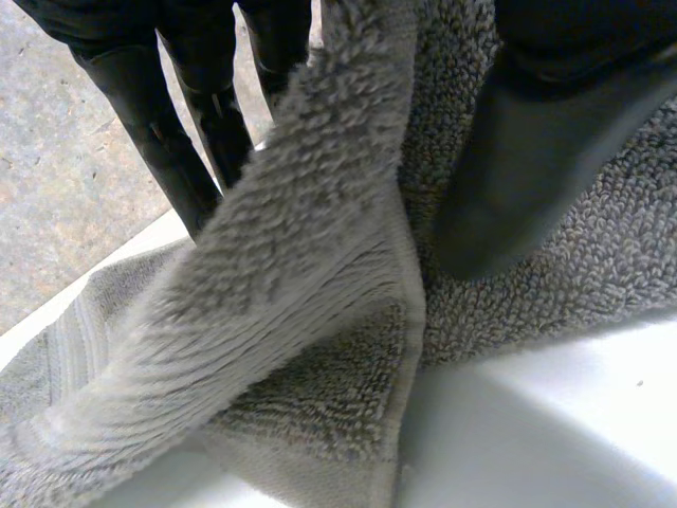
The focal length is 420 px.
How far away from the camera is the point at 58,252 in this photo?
1.886 feet

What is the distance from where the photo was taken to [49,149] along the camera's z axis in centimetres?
54.6

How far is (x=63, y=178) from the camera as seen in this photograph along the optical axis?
0.560 m

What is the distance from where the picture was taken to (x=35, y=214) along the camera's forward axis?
553 millimetres

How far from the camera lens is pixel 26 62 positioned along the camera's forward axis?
20.38 inches

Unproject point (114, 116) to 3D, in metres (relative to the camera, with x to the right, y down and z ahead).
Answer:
(-0.314, -0.196, 0.575)

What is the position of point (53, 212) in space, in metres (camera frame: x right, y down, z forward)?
(-0.391, -0.062, 0.562)

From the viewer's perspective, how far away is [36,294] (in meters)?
0.571

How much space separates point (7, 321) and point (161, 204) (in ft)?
0.839

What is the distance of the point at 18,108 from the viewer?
0.522 meters

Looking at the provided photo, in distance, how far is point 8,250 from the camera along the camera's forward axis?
0.547 m

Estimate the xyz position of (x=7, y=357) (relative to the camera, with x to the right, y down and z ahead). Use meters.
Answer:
(-0.383, 0.115, 0.475)

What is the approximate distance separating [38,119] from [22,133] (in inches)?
1.07

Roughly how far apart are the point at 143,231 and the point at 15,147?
0.183 m

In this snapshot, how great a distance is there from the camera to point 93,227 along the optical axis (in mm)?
589

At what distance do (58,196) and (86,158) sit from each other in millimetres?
64
